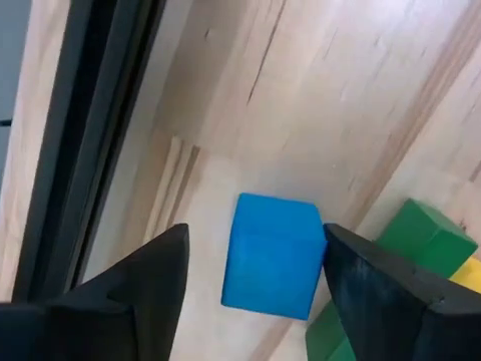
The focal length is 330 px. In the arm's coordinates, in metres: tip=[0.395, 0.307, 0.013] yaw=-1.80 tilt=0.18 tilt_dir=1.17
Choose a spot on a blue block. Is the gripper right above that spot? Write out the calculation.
Blue block: at (273, 255)
Spot straight below the gripper: (259, 240)
Error right in the image ≈ 0.005 m
Error up in the image ≈ 0.002 m
Image right, in the arm's axes = (cos(yaw), sin(yaw)) = (cos(-1.80), sin(-1.80)) = (-0.227, -0.974)
Image up, in the arm's axes = (-sin(yaw), cos(yaw)) = (0.974, -0.227)
Move = error right * image right + error up * image up = 0.005 * (-0.227, -0.974) + 0.002 * (0.974, -0.227) = (0.001, -0.005) m
Goal = tip + move = (0.395, 0.307) + (0.001, -0.005) = (0.396, 0.302) m
Length of the move = sqrt(0.001^2 + (-0.005)^2) = 0.005 m
Lined up (within 0.02 m)? 0.005 < 0.02, so yes
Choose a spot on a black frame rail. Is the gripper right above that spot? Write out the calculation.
Black frame rail: at (98, 131)
Spot straight below the gripper: (259, 240)
Error right in the image ≈ -0.059 m
Error up in the image ≈ 0.033 m
Image right, in the arm's axes = (cos(yaw), sin(yaw)) = (cos(-1.80), sin(-1.80)) = (-0.227, -0.974)
Image up, in the arm's axes = (-sin(yaw), cos(yaw)) = (0.974, -0.227)
Move = error right * image right + error up * image up = -0.059 * (-0.227, -0.974) + 0.033 * (0.974, -0.227) = (0.046, 0.050) m
Goal = tip + move = (0.395, 0.307) + (0.046, 0.050) = (0.441, 0.357) m
Length of the move = sqrt(0.046^2 + 0.050^2) = 0.068 m
Lined up (within 0.02 m)? 0.068 >= 0.02, so no
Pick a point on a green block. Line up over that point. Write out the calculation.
Green block: at (423, 236)
Spot straight below the gripper: (259, 240)
Error right in the image ≈ 0.051 m
Error up in the image ≈ 0.004 m
Image right, in the arm's axes = (cos(yaw), sin(yaw)) = (cos(-1.80), sin(-1.80)) = (-0.227, -0.974)
Image up, in the arm's axes = (-sin(yaw), cos(yaw)) = (0.974, -0.227)
Move = error right * image right + error up * image up = 0.051 * (-0.227, -0.974) + 0.004 * (0.974, -0.227) = (-0.008, -0.051) m
Goal = tip + move = (0.395, 0.307) + (-0.008, -0.051) = (0.387, 0.256) m
Length of the move = sqrt((-0.008)^2 + (-0.051)^2) = 0.052 m
Already lined up (within 0.02 m)? 0.052 >= 0.02, so no
